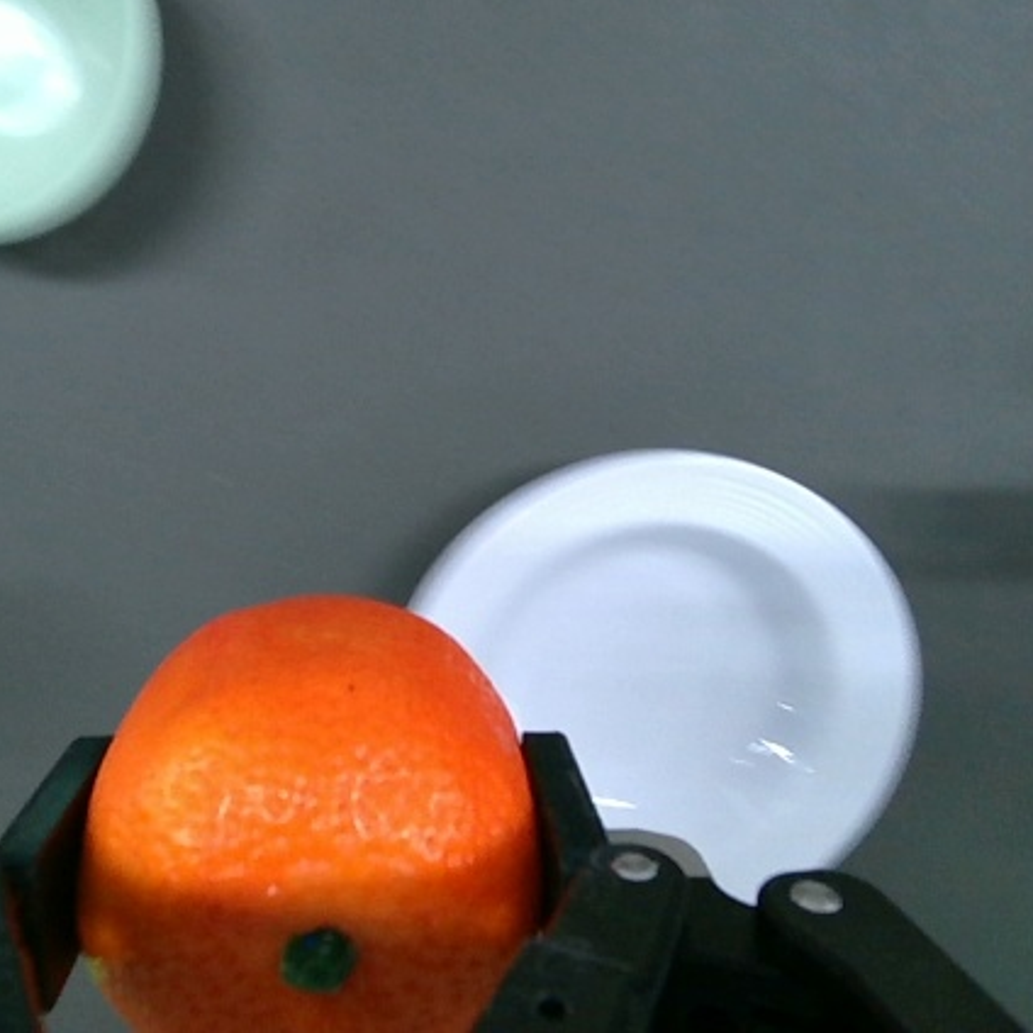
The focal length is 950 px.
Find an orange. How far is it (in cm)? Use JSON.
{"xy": [313, 836], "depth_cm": 11.9}
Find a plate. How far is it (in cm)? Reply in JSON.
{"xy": [680, 612], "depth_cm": 41.6}
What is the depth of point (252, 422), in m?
0.398
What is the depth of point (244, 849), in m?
0.118
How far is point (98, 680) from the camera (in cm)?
41.7
